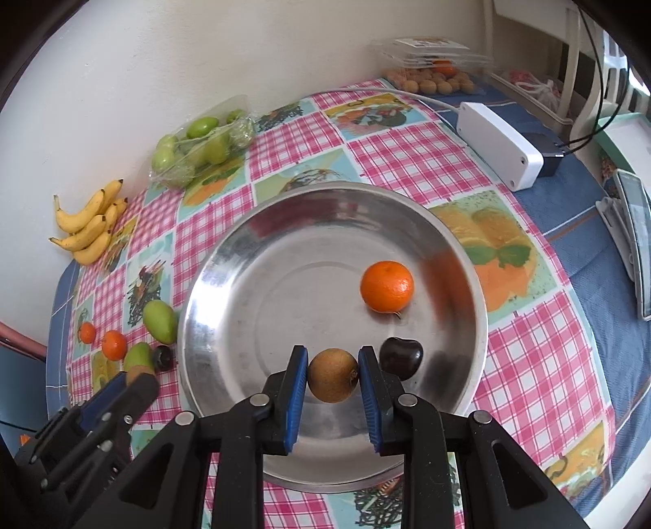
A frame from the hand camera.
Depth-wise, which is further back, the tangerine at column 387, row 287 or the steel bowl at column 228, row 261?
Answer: the steel bowl
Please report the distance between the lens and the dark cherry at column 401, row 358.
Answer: roughly 14.7 centimetres
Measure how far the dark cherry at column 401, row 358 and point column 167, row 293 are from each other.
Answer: roughly 26.2 centimetres
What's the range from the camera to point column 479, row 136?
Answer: roughly 20.2 centimetres
